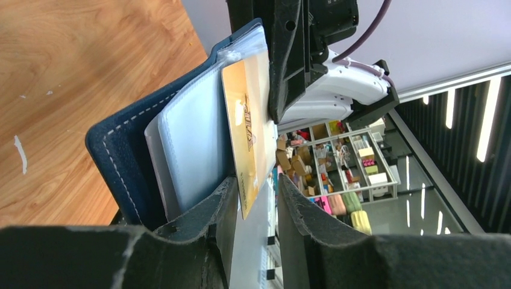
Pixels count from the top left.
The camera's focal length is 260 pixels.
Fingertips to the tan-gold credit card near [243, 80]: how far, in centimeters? 5.5 centimeters
